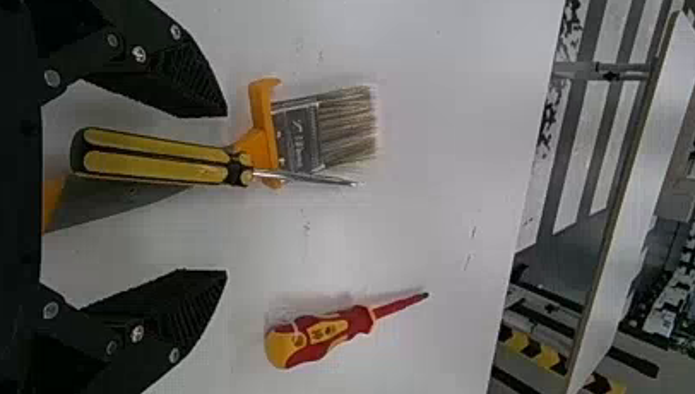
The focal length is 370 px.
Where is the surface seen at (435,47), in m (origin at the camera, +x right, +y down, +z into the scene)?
(0.076, -0.129, 0.315)

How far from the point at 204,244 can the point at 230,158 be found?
65 millimetres

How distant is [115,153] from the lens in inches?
5.89

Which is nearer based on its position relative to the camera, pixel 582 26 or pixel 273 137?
pixel 273 137

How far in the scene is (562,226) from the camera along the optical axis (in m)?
3.077

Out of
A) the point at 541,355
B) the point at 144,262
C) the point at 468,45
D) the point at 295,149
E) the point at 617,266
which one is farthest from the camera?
the point at 541,355

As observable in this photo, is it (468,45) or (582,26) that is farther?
(582,26)

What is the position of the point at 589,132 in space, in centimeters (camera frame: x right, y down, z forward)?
(195.8, -52.1, 294.9)

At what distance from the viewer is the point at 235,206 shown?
0.758ft

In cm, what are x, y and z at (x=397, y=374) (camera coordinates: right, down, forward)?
(5.6, 19.8, 41.5)

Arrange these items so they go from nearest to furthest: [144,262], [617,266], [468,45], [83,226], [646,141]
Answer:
[83,226] < [144,262] < [468,45] < [646,141] < [617,266]

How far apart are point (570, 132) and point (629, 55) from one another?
3.839 feet

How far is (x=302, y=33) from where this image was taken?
0.231 m

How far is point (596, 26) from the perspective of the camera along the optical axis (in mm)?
2466

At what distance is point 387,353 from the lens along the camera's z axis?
0.390 metres

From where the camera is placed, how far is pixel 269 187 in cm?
24.3

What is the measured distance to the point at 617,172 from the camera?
12.555ft

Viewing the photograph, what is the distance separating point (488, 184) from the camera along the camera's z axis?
44.3cm

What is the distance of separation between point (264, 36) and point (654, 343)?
9.317 feet

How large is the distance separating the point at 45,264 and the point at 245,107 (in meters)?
0.126

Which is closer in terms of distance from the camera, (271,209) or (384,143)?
(271,209)

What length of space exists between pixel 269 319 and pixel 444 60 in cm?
26.1

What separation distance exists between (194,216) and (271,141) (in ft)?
0.205
